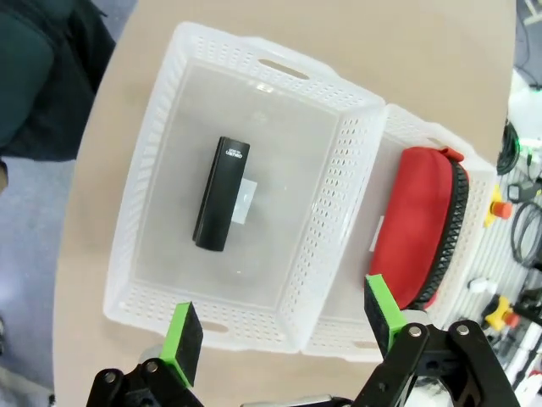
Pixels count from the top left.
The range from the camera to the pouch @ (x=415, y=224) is 33.4 centimetres.
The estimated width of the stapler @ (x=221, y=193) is 3.0 centimetres.
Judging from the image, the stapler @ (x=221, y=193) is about 10.8 centimetres long.
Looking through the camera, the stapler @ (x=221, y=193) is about 29.1 centimetres away.
